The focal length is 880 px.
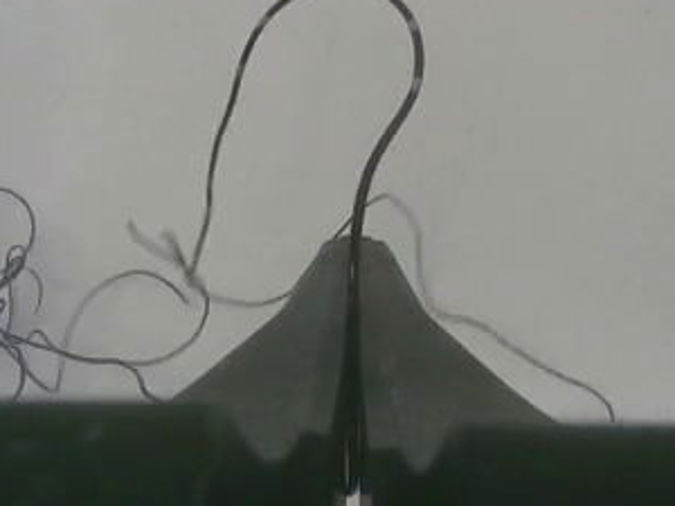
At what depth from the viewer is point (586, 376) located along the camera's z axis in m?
0.502

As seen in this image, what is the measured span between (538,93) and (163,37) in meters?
0.285

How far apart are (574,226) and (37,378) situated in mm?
361

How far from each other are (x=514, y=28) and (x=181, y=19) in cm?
25.1

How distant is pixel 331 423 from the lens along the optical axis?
0.264ft

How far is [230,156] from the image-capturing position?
1.997 feet

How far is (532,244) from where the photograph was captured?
0.532 meters

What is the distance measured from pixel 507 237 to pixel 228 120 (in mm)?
214

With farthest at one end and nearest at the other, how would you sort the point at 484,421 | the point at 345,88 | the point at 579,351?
the point at 345,88 > the point at 579,351 > the point at 484,421

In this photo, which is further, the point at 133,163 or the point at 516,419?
the point at 133,163

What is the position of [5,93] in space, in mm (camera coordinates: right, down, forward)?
(-257, -125, 682)

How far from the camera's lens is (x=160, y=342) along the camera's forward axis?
581 millimetres

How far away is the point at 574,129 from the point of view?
0.546m

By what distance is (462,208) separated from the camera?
551 mm

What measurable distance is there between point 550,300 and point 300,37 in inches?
10.16

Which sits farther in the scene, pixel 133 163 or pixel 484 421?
pixel 133 163

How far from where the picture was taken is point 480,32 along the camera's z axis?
58.3 centimetres

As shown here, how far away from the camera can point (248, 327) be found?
567mm

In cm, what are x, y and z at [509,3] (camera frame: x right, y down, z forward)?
(11.7, -17.0, 58.4)

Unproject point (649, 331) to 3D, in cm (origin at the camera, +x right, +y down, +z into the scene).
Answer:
(17.5, 4.3, 49.9)

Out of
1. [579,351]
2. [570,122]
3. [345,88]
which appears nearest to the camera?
[579,351]

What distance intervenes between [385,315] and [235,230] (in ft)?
1.601

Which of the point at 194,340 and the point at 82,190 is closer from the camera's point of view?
the point at 194,340
